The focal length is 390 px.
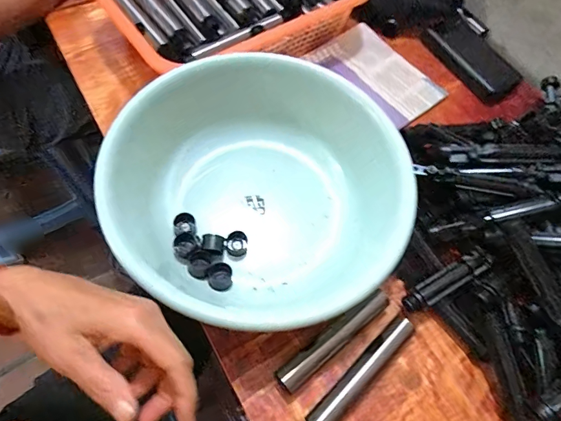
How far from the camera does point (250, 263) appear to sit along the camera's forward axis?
43.7 cm

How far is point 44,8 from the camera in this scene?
1.904 feet

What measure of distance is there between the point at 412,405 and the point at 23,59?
75.4cm

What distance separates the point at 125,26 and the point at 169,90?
27.8 centimetres

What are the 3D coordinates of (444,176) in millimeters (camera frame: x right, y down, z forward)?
(185, -38, 443)

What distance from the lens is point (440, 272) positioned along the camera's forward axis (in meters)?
0.42

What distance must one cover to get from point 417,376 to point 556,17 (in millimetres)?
520

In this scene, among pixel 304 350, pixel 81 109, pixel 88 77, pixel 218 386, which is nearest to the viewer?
pixel 304 350

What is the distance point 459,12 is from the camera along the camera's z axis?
2.010 feet

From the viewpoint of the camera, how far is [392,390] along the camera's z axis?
392mm

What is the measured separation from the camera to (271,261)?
443mm

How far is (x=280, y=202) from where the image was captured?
47.9 centimetres

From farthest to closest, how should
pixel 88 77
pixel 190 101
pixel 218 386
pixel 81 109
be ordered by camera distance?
1. pixel 218 386
2. pixel 81 109
3. pixel 88 77
4. pixel 190 101

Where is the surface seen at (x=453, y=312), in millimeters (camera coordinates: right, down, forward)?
(180, 107, 410)

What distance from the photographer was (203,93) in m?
0.44

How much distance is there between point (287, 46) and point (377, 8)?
0.19 metres

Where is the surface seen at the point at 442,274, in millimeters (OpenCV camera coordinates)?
(172, 68, 418)

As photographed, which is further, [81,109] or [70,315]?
[81,109]

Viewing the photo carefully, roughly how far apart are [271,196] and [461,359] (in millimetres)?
274

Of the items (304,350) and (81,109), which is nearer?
(304,350)

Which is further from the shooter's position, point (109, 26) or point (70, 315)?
point (109, 26)

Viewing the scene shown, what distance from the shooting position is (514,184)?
1.402 feet

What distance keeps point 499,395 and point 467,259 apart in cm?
13.5
